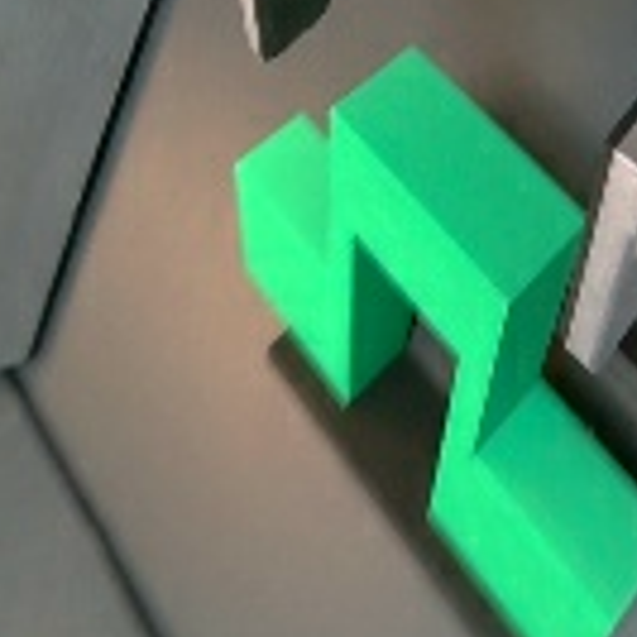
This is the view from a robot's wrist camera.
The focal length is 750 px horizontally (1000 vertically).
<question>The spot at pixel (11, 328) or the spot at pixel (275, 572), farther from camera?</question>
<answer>the spot at pixel (11, 328)</answer>
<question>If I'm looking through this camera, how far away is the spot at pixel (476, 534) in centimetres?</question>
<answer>about 22.7 cm</answer>
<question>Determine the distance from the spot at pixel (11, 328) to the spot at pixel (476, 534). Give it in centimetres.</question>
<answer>about 28.6 cm</answer>
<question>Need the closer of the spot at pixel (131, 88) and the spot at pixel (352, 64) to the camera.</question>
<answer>the spot at pixel (352, 64)</answer>
